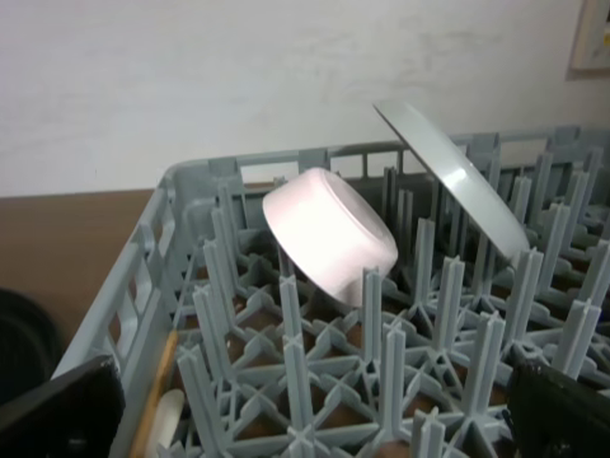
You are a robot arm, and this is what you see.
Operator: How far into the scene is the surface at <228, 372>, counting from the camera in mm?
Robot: Roughly 288mm from the viewpoint.
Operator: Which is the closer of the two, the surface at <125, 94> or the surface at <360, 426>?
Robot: The surface at <360, 426> is the nearer one.
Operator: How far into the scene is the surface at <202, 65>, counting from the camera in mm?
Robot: It's roughly 583mm from the lens.
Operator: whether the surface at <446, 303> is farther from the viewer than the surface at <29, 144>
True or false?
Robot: false
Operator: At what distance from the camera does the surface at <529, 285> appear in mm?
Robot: Its depth is about 271mm.
